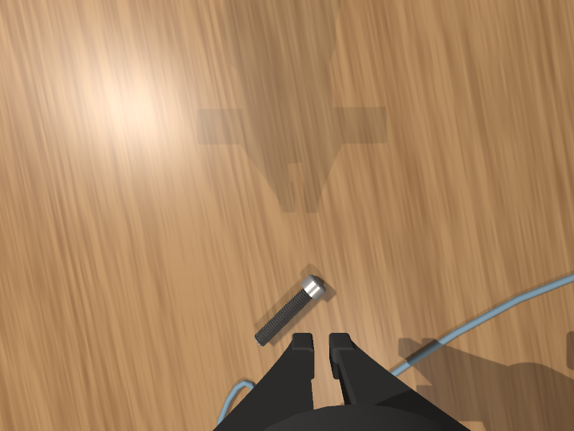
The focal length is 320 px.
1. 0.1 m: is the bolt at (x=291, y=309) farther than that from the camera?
yes
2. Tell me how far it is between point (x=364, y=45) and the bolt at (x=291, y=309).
roughly 0.214 m
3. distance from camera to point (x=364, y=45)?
roughly 0.252 m
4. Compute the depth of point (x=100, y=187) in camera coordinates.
roughly 0.272 m
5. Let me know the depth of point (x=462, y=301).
roughly 0.255 m
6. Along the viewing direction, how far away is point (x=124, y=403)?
roughly 0.278 m
